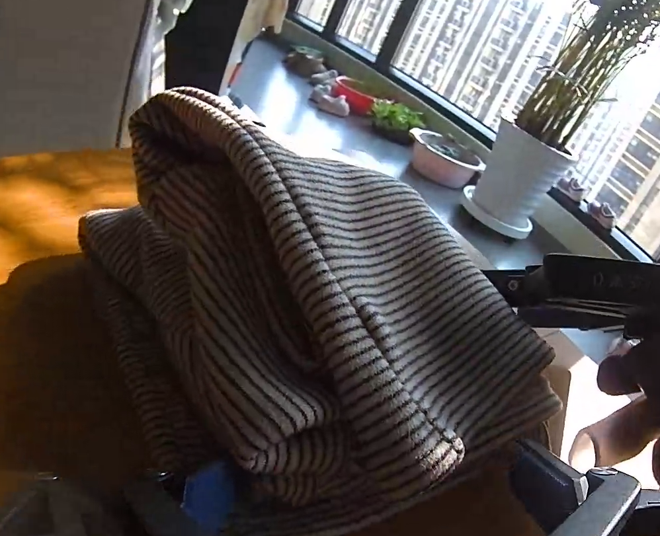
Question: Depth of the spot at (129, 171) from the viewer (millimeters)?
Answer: 324 millimetres

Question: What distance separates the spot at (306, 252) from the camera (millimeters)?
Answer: 137 millimetres

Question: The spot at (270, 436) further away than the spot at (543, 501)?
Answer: yes

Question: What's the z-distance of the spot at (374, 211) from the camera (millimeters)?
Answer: 173 millimetres

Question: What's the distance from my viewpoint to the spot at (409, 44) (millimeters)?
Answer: 2711 millimetres

